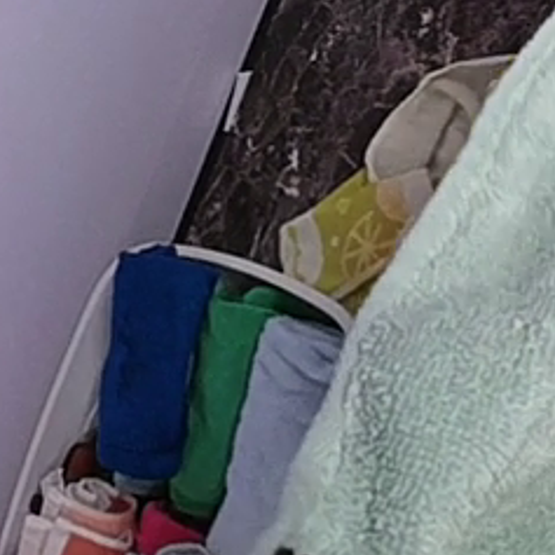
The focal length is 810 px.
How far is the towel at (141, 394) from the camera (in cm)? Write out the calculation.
Actual size ≈ 15.5 cm
Edges: (126, 474), (171, 249)
Size in pixels = √((171 - 126)² + (474 - 249)²) = 229 px
Distance from the camera = focal length · actual size / size in pixels = 810 · 15.5 / 229 = 54.8 cm
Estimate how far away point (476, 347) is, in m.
0.157
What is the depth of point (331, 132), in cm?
64.4
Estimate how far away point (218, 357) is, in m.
0.519
